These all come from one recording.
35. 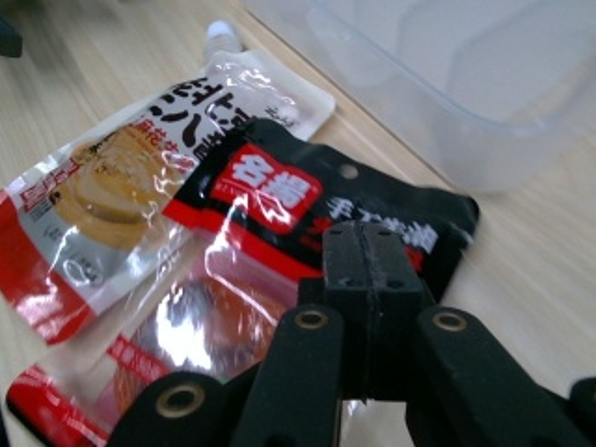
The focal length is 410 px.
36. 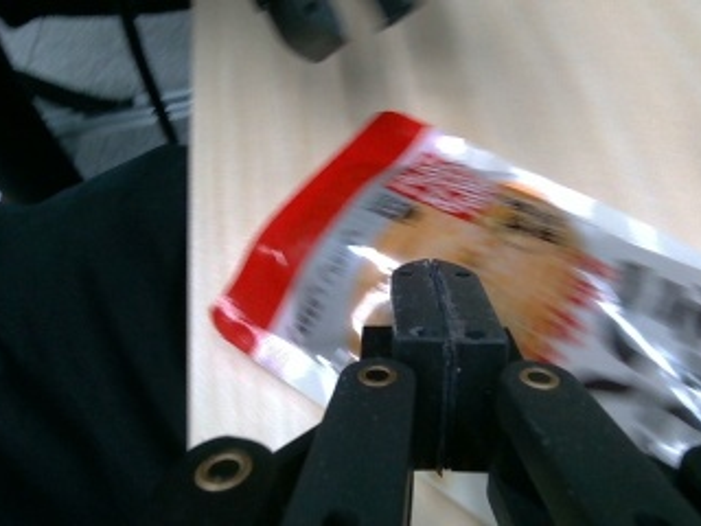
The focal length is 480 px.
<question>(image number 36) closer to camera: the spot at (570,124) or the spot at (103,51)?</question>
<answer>spot at (570,124)</answer>
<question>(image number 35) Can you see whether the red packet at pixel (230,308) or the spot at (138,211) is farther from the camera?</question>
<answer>spot at (138,211)</answer>
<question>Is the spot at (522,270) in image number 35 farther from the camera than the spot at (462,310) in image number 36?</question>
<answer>Yes</answer>
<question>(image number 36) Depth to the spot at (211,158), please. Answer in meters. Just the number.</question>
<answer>0.181</answer>
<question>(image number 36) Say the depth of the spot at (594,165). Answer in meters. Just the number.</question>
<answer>0.154</answer>
